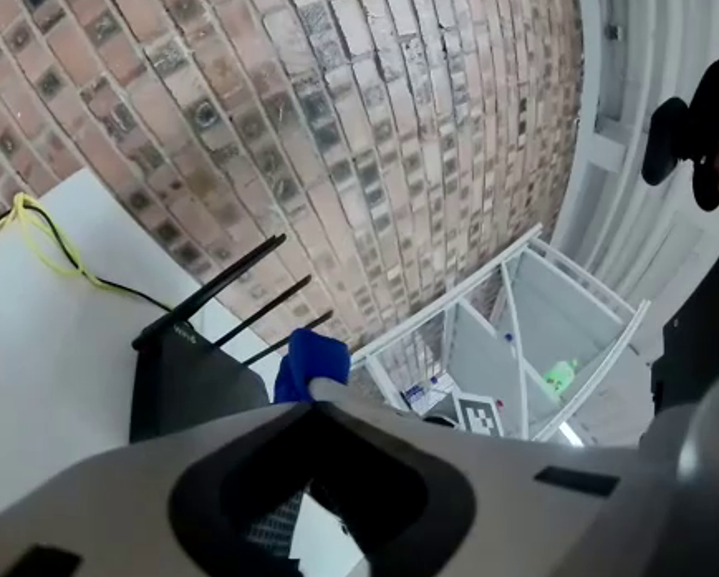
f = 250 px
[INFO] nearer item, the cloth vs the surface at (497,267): cloth
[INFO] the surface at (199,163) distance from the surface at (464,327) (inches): 46
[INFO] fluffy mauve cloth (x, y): not in view
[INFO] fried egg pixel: not visible
